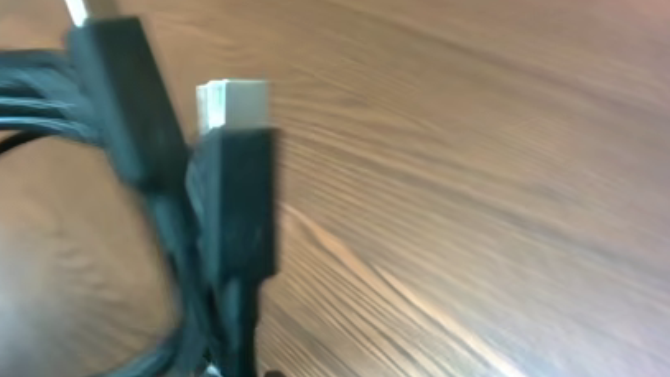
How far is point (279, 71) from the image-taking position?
555 millimetres

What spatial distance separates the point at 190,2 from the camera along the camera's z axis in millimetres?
658

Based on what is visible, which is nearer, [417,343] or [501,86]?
[417,343]

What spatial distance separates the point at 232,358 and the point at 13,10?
3.027ft

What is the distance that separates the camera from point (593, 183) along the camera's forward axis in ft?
1.353

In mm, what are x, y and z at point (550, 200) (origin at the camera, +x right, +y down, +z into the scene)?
(155, 9, 415)

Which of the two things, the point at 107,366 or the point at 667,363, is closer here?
the point at 667,363

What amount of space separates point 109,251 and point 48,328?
0.312 feet

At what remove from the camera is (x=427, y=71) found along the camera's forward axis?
0.502m

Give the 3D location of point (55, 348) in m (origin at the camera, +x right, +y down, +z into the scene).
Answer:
(-0.266, 0.152, 0.472)

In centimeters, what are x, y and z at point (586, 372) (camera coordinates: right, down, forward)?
(15.6, 11.6, 35.6)

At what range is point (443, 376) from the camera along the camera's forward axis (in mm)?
375

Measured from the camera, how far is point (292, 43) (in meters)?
0.569

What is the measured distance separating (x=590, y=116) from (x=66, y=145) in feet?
1.765

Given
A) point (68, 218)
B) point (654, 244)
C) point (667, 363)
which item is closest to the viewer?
point (667, 363)

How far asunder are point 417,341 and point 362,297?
0.052 meters

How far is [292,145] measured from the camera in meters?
0.505

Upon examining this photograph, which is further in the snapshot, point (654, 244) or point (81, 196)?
point (81, 196)

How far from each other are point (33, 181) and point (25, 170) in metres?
0.028

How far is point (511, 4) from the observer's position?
1.680 ft

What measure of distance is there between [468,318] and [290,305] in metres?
0.134

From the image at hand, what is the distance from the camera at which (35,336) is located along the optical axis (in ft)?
1.590

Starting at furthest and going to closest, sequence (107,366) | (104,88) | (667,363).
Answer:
(107,366) → (667,363) → (104,88)
